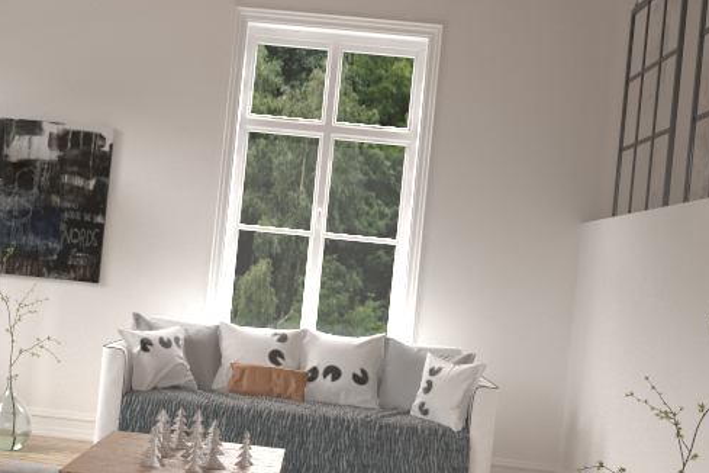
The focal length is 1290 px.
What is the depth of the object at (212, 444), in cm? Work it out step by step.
Edges: (214, 419), (222, 469)
Physical size ~ 19.8 cm
Apparent size = sqrt((222 - 214)**2 + (469 - 419)**2) = 51 px
Depth = focal length * physical size / apparent size = 1290 * 19.8 / 51 = 500.8 cm
